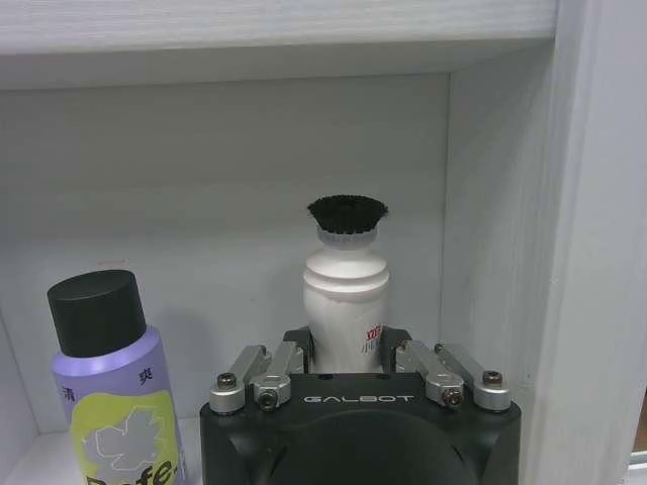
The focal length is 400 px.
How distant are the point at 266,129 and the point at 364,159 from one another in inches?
2.24

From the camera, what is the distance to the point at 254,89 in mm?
209

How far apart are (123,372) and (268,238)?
0.343ft

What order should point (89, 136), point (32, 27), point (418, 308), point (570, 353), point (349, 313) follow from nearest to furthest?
point (32, 27), point (570, 353), point (349, 313), point (89, 136), point (418, 308)

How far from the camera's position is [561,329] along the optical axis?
14.5cm

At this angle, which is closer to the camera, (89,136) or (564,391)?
(564,391)

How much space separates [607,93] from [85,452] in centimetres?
23.6

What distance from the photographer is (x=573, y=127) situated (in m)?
0.128

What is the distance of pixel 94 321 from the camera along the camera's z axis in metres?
0.156

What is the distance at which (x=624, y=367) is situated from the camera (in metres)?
0.148

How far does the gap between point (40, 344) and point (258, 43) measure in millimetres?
225

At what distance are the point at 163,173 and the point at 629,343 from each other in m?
0.228

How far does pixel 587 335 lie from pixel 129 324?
18.0cm

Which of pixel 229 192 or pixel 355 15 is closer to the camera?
pixel 355 15

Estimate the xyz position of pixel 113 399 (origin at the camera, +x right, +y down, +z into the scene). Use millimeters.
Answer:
(-86, 62, 160)

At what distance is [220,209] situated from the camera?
0.744ft

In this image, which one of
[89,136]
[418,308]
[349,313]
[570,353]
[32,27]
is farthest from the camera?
[418,308]

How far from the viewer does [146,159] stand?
21.6 cm

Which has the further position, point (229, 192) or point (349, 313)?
point (229, 192)

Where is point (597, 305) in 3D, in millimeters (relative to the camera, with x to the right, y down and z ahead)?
(98, 21, 141)

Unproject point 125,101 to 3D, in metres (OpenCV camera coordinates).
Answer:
(-0.104, -0.077, 0.206)

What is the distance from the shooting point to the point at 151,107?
0.208 meters

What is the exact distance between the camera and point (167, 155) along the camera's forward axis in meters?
0.216
